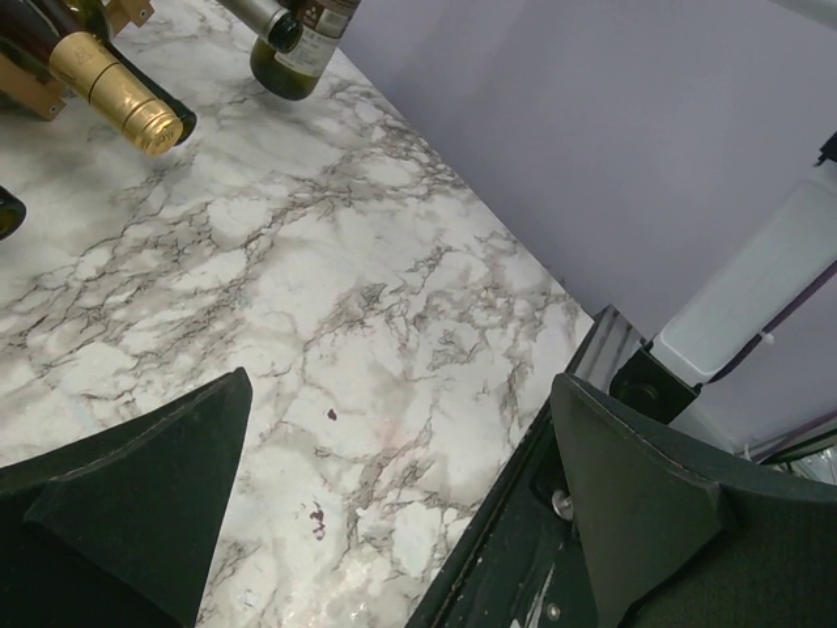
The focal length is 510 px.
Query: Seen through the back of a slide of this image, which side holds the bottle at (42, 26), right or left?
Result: right
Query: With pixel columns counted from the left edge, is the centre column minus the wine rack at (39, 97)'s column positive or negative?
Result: positive
